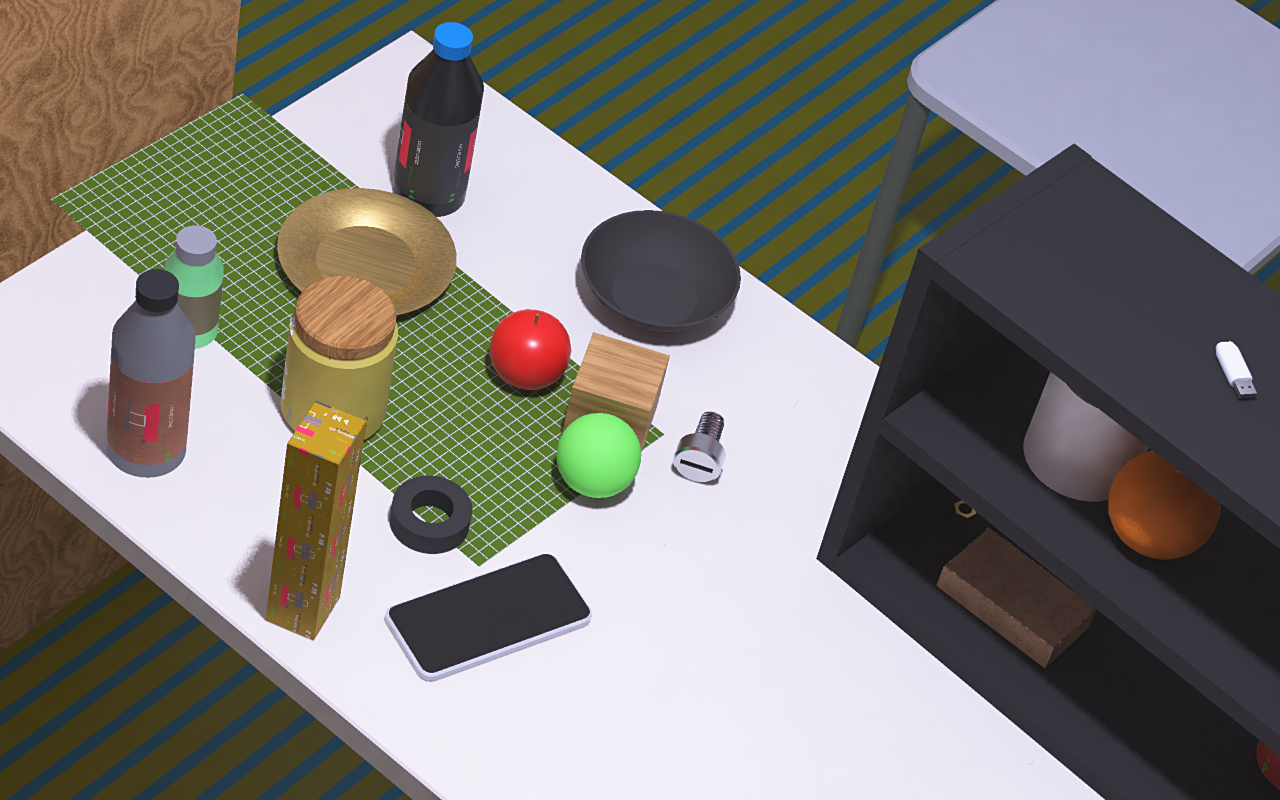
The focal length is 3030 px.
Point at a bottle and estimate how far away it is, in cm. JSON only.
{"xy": [440, 124], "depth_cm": 239.7}
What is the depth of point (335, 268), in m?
2.41
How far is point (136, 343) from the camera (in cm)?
214.7
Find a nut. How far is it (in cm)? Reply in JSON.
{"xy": [960, 515], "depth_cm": 231.7}
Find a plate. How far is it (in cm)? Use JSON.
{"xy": [369, 245], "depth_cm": 243.3}
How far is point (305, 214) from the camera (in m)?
2.43
